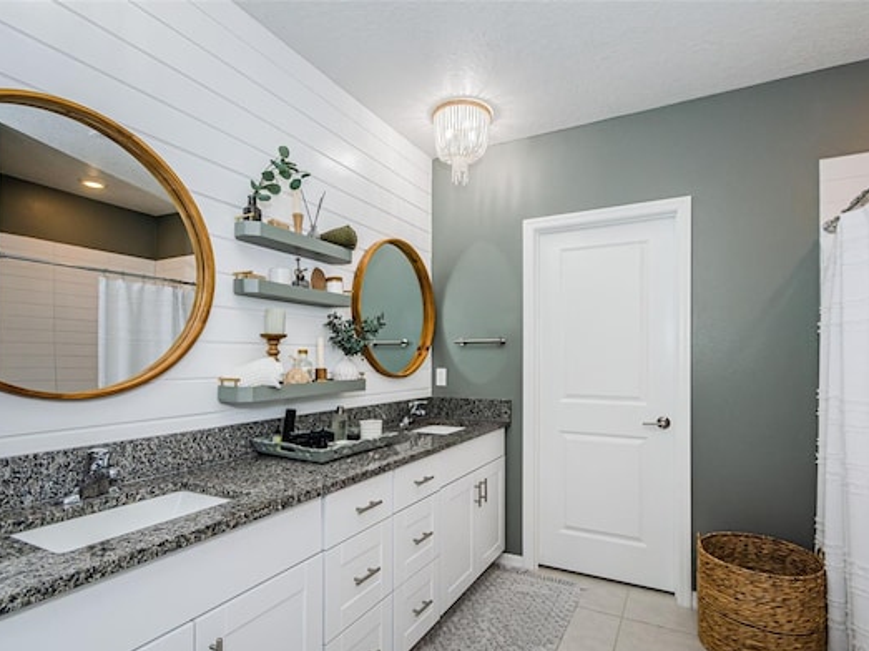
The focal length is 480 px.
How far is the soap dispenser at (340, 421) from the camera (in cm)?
207.0
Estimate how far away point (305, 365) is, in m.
2.12
